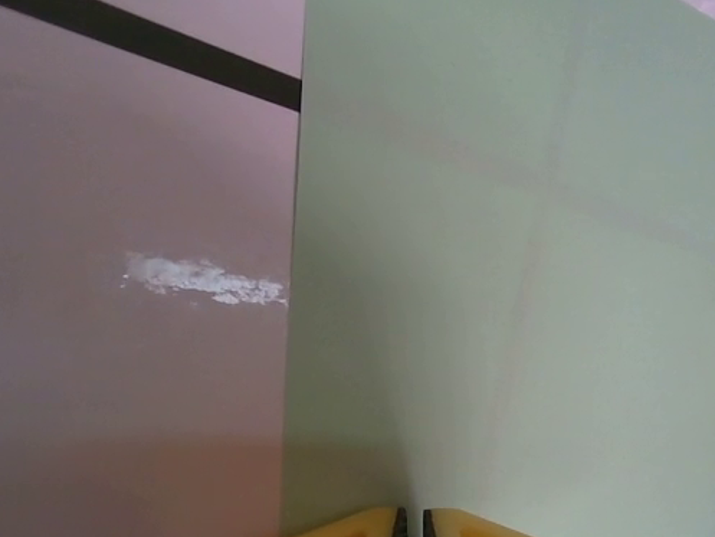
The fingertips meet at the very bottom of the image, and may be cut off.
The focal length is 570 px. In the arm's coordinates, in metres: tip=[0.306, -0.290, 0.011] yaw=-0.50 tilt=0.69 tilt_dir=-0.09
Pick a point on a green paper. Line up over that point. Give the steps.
Green paper: pixel (573, 193)
Going straight down, the gripper lands at: (407, 528)
Offset right in the picture ≈ 0.037 m
Offset up in the picture ≈ 0.055 m
Picture right, in the arm's axes = (cos(yaw), sin(yaw)) = (cos(-0.50), sin(-0.50)) = (0.878, -0.479)
Picture up, in the arm's axes = (-sin(yaw), cos(yaw)) = (0.479, 0.878)
Move = offset right × picture right + offset up × picture up = 0.037 × (0.878, -0.479) + 0.055 × (0.479, 0.878) = (0.059, 0.031) m
Goal = tip + move = (0.306, -0.290) + (0.059, 0.031) = (0.365, -0.259) m
Distance to move = √(0.059² + 0.031²) = 0.067 m
Lined up before moving (within 0.02 m)? 0.067 ≥ 0.02, so no
